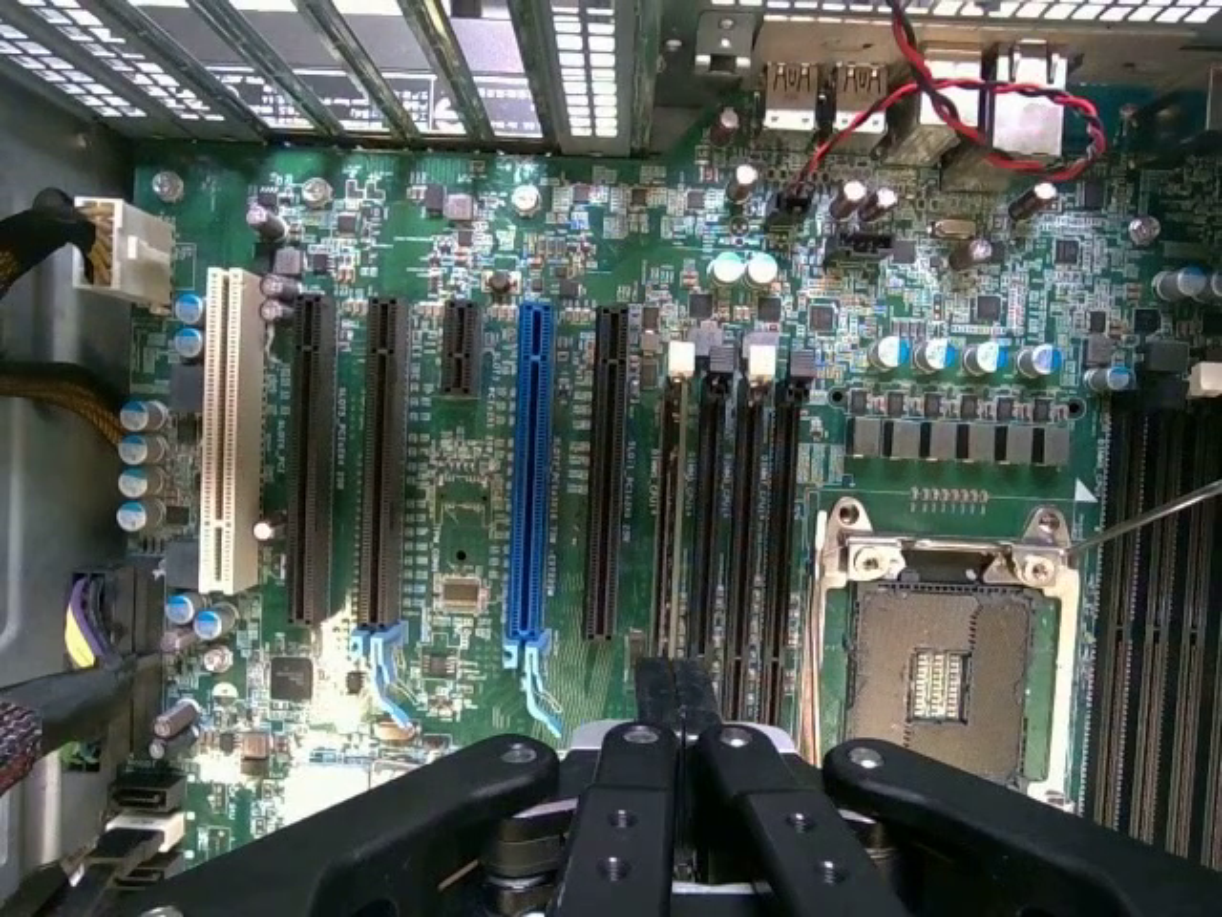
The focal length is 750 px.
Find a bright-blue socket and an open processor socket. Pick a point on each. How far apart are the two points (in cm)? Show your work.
Bright-blue socket: pixel (533, 478), depth ≈ 20.4 cm
Open processor socket: pixel (946, 658), depth ≈ 20.7 cm
Offset across the image ≈ 12.4 cm
Depth offset = 20.7 - 20.4 = 0.3 cm
Distance = sqrt(offset across the image^2 + depth offset^2) = sqrt(12.4^2 + 0.3^2) = 12.4 cm
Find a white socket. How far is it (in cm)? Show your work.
Pixel: (228, 430)
Edge pixels: (227, 593), (237, 269)
Apparent size = sqrt((237 - 227)^2 + (593 - 269)^2) = 324 px
Actual size ≈ 8.4 cm
Depth = focal length * actual size / apparent size = 750 * 8.4 / 324 = 19.4 cm
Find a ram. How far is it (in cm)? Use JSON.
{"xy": [711, 554], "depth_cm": 20.5}
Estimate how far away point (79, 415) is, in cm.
19.6
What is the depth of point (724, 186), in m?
0.204
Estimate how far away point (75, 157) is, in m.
0.192
